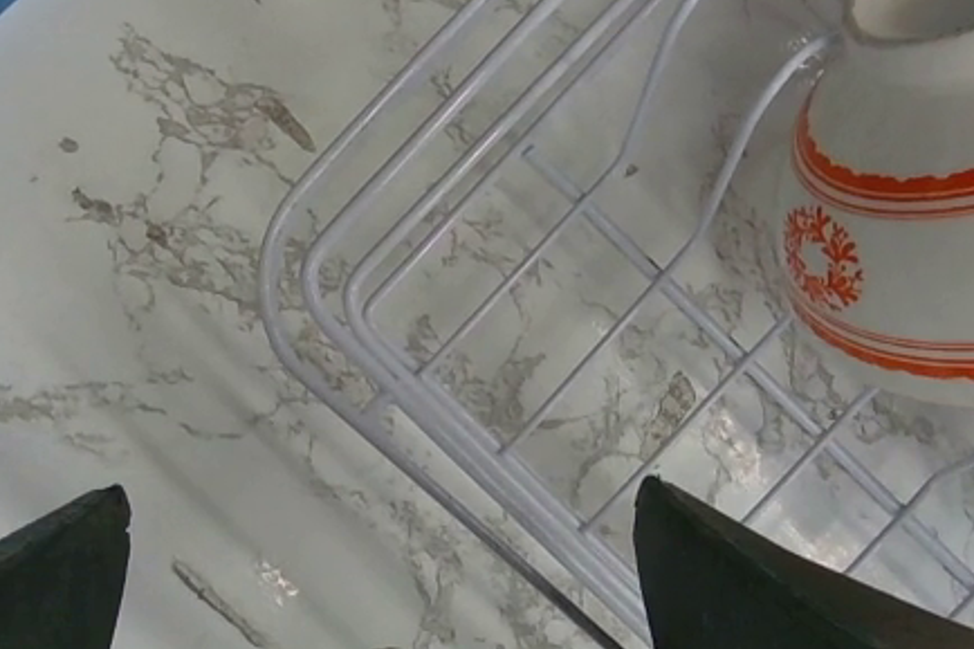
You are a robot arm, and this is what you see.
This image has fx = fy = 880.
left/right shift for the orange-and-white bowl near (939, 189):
9.8cm right
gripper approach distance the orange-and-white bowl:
4.4cm
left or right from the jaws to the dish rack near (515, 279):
right
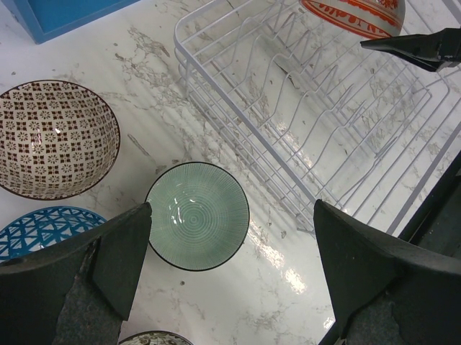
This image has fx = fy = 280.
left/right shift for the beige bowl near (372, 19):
12.9cm right
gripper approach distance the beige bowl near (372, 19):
19.3cm
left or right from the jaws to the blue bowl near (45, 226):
left
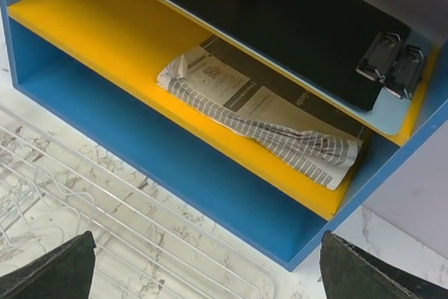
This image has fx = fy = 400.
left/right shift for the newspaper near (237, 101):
3.7cm right
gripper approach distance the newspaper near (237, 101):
33.0cm
